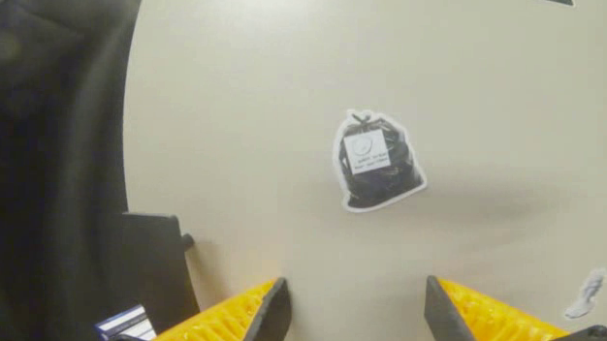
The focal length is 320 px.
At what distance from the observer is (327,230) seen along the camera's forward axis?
0.508 feet

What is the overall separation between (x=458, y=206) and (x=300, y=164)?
84mm

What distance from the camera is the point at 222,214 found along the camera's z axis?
15.9cm

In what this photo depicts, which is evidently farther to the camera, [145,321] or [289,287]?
[145,321]

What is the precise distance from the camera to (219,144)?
0.519ft

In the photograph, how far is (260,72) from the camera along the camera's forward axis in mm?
156

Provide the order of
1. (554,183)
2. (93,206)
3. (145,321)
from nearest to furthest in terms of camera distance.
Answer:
(554,183)
(145,321)
(93,206)

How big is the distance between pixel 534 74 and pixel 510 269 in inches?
5.32

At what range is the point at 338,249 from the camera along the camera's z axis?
0.155 metres

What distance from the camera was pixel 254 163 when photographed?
157mm

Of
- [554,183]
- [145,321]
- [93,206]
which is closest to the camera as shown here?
[554,183]

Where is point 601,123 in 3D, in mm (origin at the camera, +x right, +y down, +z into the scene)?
(194, -34, 139)

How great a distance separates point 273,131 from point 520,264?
0.162 metres

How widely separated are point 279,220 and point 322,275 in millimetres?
39

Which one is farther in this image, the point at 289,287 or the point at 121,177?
the point at 121,177

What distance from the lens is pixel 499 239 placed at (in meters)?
0.146

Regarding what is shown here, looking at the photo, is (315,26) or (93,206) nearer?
(315,26)

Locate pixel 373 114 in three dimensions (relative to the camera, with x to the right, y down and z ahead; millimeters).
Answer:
(34, -31, 151)

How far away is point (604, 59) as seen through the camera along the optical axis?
5.40 inches

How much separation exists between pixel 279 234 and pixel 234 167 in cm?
4.5

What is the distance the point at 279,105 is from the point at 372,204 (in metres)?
0.073

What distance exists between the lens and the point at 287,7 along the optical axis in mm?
155

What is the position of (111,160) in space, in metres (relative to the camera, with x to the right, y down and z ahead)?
(-0.521, -0.023, 0.739)
